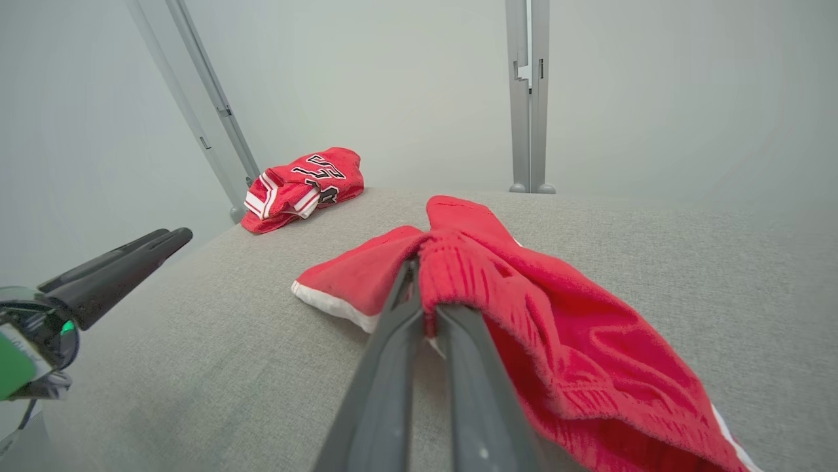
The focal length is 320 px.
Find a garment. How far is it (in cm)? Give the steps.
Pixel: (304, 185)
Opposite edges: (246, 208), (358, 167)
Span in the image = √((358 − 246)² + (208 − 167)²) = 119 px
Actual span ≈ 20.1 cm
Distance from the camera = focal length × actual span ÷ span in the image = 320 × 20.1 ÷ 119 = 54.1 cm
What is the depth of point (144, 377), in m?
0.310
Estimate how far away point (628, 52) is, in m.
0.545
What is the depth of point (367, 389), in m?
0.061
